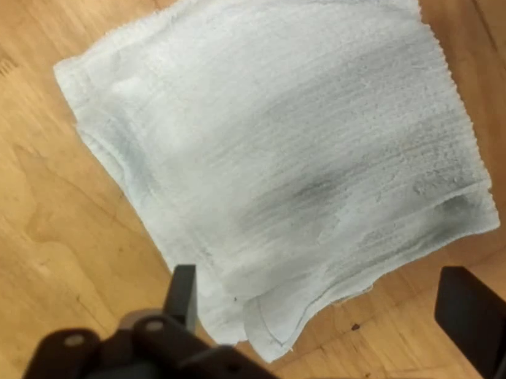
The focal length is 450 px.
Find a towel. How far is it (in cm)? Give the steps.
Position in the image: (273, 123)
Endpoints: (144, 224), (440, 47)
Size in the image = √((440 − 144)² + (224 − 47)²) = 345 px
Physical size ≈ 19.0 cm
Distance from the camera = focal length × physical size / size in the image = 450 × 19.0 / 345 = 24.8 cm
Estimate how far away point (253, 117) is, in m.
0.248
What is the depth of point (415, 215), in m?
0.263
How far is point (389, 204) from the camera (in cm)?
25.9
